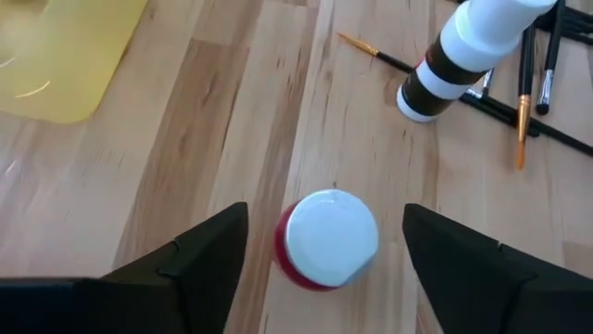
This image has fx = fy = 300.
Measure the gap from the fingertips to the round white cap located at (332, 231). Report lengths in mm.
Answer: 25
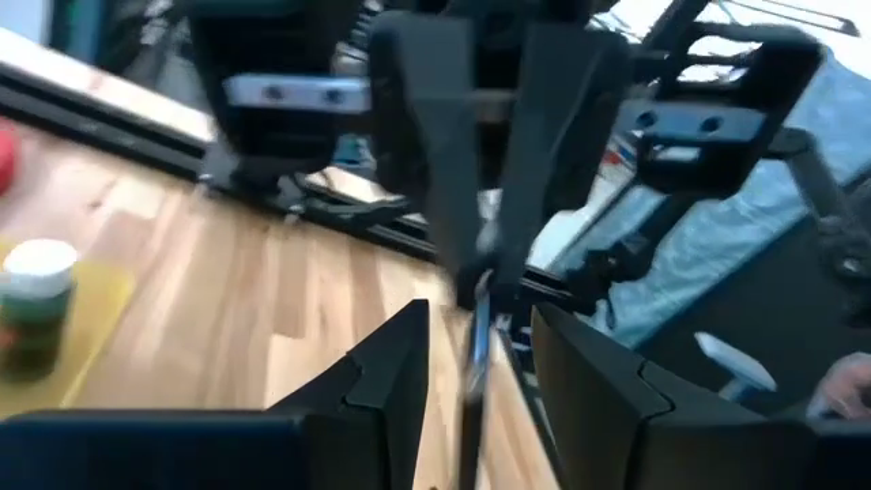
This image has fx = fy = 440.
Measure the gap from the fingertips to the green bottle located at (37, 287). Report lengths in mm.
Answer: 275
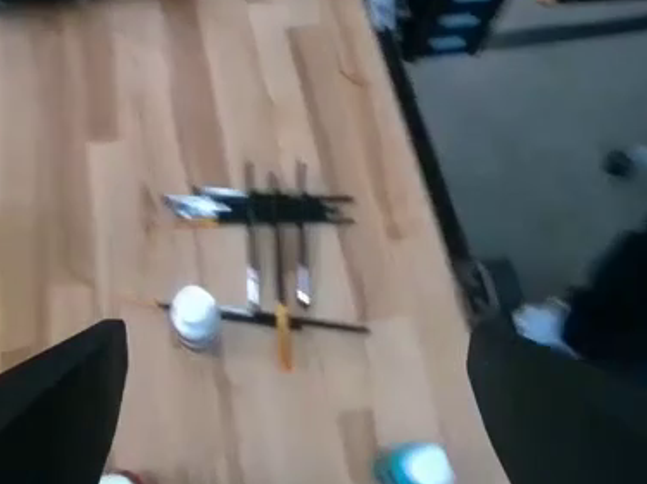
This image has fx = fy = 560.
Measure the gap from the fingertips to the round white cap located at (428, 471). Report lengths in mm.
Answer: 291
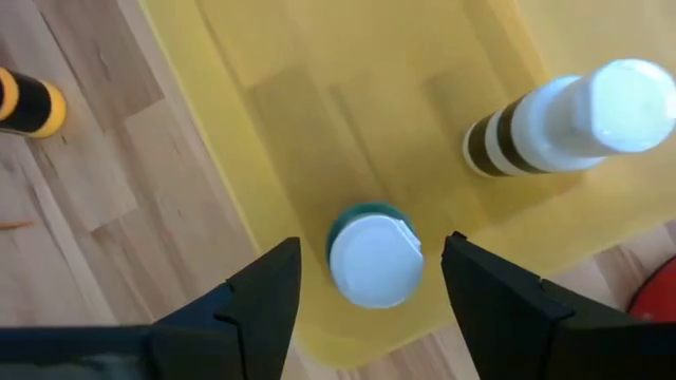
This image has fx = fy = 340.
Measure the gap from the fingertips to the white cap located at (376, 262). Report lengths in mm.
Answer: 12
